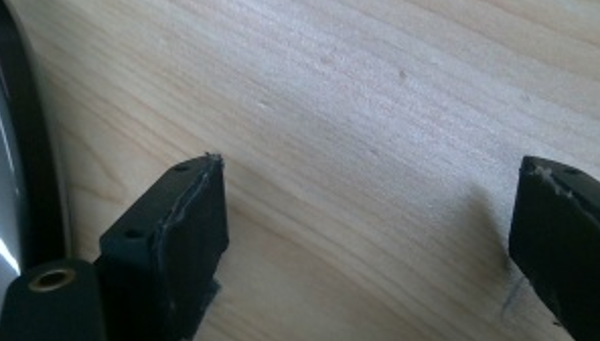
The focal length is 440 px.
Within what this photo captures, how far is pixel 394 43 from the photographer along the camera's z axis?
0.386 feet

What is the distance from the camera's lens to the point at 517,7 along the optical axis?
120mm

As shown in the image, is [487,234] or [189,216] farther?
[487,234]

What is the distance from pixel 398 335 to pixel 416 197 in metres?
0.034

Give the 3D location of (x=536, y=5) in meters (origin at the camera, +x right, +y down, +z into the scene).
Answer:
(0.067, -0.047, 0.120)

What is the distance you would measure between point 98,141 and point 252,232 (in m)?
0.045

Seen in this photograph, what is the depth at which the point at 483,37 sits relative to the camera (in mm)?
118

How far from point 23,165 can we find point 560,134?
5.01 inches

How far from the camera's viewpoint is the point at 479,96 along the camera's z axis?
0.115 m

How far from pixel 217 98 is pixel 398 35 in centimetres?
5.1

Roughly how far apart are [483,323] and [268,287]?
0.053 m

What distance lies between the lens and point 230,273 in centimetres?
10.7

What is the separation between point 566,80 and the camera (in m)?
0.115

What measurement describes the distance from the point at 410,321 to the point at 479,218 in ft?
0.102

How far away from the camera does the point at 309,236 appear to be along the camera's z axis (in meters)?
0.108

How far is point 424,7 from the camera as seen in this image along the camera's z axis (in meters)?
0.120

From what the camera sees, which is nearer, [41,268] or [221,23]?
[41,268]

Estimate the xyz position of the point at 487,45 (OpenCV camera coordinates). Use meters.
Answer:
(0.052, -0.034, 0.117)

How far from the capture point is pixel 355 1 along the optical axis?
120 millimetres

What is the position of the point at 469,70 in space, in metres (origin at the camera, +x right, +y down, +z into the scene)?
(0.046, -0.027, 0.116)

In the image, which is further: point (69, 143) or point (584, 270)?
point (69, 143)
